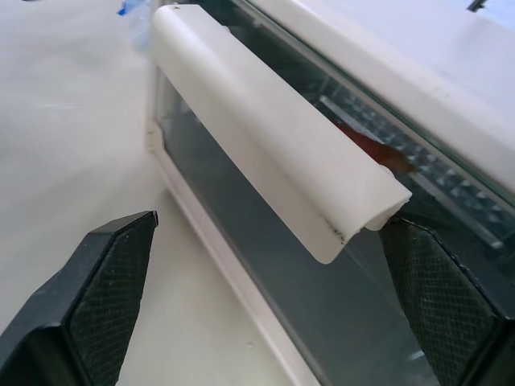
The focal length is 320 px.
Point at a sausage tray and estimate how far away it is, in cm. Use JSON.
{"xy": [438, 181], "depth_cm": 9.1}
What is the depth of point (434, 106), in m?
0.086
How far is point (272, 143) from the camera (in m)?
0.091
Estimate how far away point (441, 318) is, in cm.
6.7
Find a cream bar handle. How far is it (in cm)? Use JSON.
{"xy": [265, 133], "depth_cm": 9.2}
